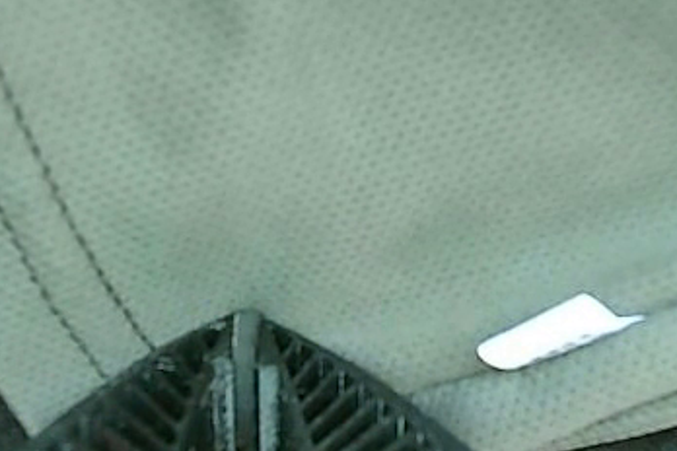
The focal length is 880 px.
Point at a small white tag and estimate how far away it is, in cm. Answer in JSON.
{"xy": [553, 327], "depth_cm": 14.9}
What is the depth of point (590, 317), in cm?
14.9
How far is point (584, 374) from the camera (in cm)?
14.9
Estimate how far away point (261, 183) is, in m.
0.14
